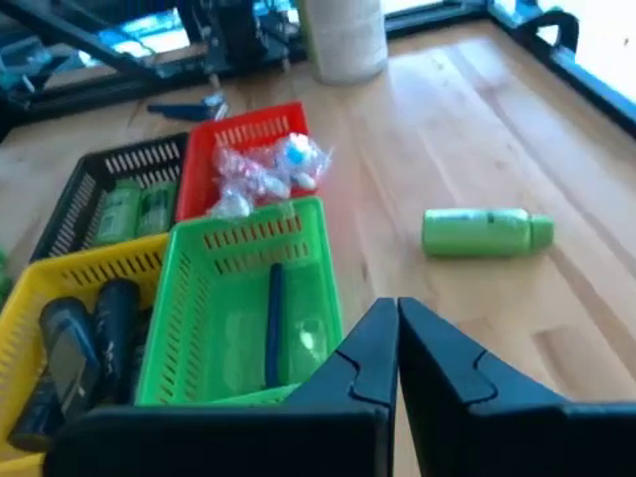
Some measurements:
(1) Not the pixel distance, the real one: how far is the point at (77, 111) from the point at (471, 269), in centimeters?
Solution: roughly 62.3cm
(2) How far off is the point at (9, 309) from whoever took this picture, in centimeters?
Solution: roughly 30.9cm
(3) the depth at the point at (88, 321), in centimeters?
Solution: roughly 31.0cm
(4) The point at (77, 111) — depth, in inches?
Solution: roughly 26.3in
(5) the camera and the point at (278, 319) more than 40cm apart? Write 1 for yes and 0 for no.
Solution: 0
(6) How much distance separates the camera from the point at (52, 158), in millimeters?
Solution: roughly 581mm
